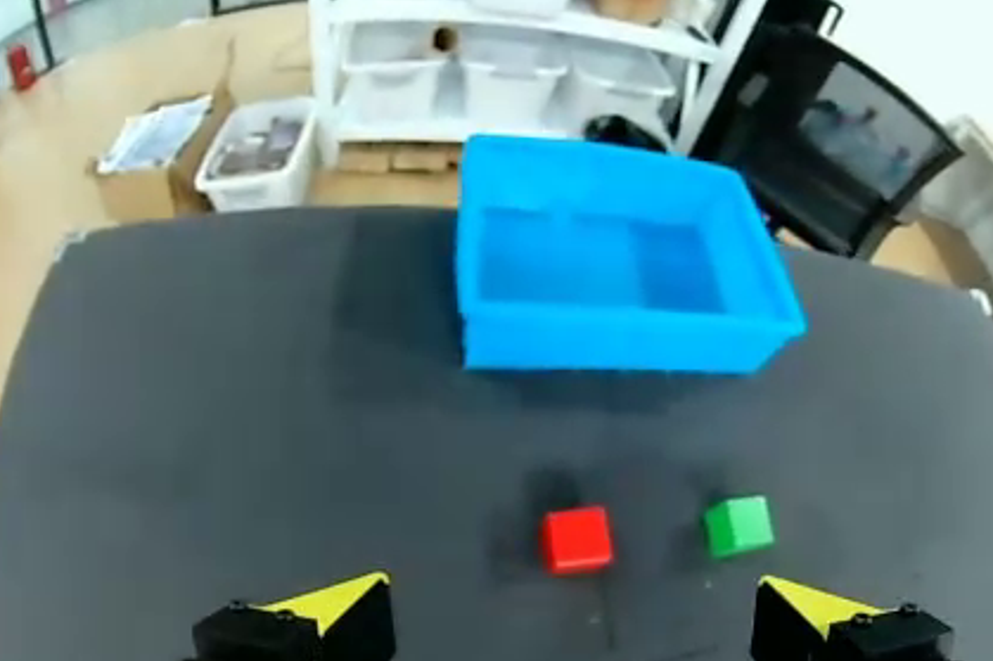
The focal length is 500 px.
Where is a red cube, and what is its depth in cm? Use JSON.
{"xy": [577, 536], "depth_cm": 25.9}
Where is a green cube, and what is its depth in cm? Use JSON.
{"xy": [738, 524], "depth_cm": 28.4}
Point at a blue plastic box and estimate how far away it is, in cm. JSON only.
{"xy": [607, 257], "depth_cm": 39.3}
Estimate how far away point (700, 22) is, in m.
1.129
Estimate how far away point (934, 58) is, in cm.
141.2
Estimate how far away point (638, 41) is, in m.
1.094
